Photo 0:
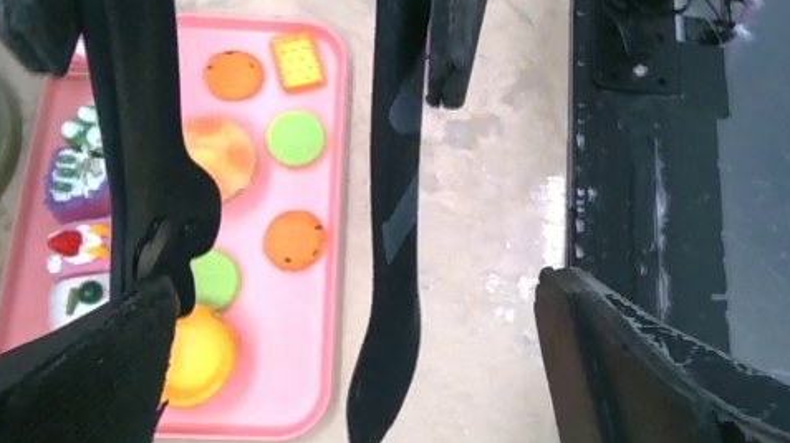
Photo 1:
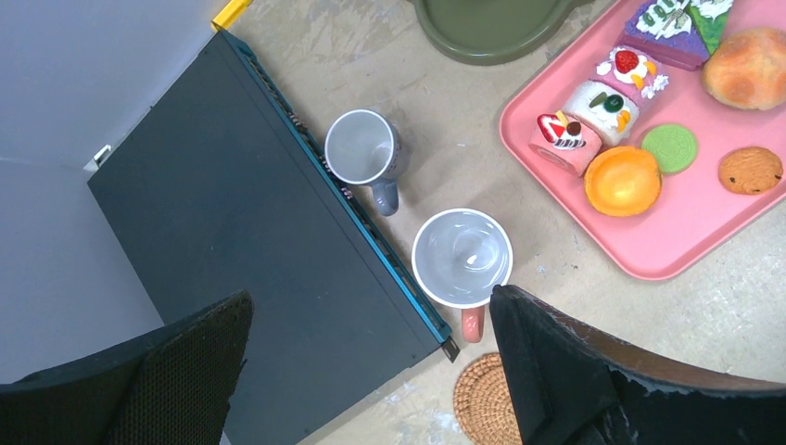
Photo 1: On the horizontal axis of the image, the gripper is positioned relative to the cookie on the left.
